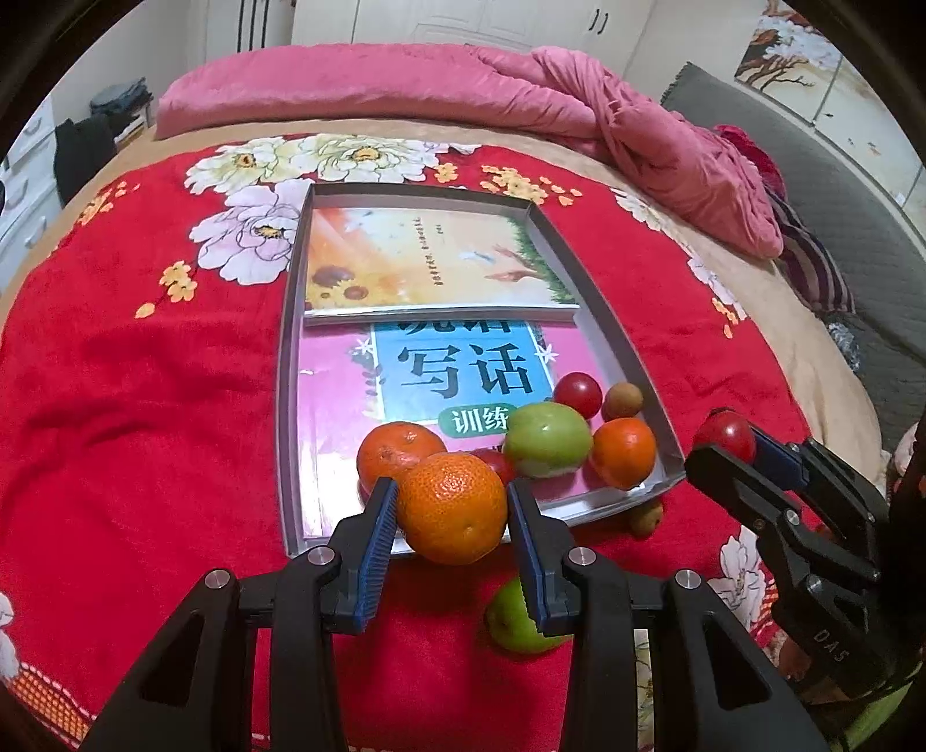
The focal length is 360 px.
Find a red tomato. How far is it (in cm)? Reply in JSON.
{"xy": [577, 394], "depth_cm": 20.3}
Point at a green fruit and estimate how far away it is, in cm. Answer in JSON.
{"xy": [513, 628], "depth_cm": 13.5}
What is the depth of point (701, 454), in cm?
10.7
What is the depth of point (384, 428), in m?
0.156
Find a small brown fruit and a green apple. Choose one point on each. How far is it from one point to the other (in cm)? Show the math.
Small brown fruit: pixel (646, 516), depth ~ 18.5 cm
Green apple: pixel (547, 440), depth ~ 17.0 cm
Difference in the image plane ~ 8.6 cm
Depth difference = 18.5 - 17.0 = 1.5 cm
Straight-line distance = sqrt(difference in the image plane**2 + depth difference**2) = sqrt(8.6**2 + 1.5**2) = 8.7 cm
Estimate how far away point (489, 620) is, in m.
0.148
